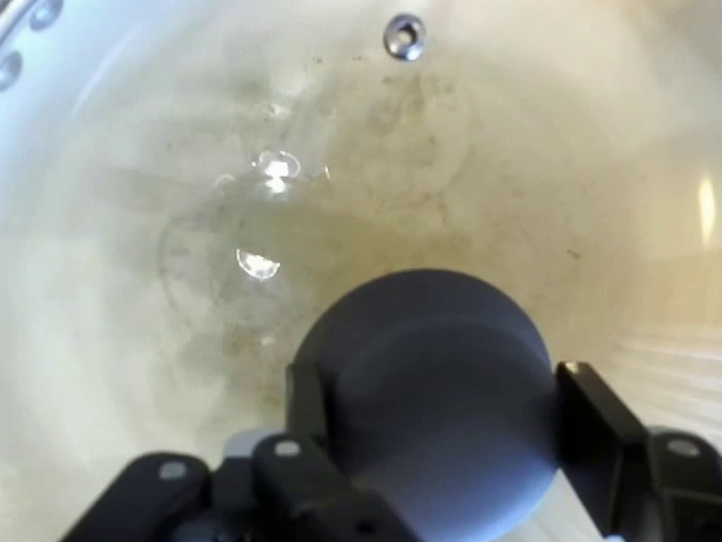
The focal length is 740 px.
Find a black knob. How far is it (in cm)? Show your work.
Location: (434, 420)
Edges: (331, 307), (547, 487)
Apparent size = sqrt((547 - 331)^2 + (487 - 307)^2) = 281 px
Physical size ≈ 6.1 cm
Depth = focal length * physical size / apparent size = 740 * 6.1 / 281 = 16.1 cm
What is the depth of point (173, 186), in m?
0.25
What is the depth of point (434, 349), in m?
0.15
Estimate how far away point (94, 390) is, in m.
0.26
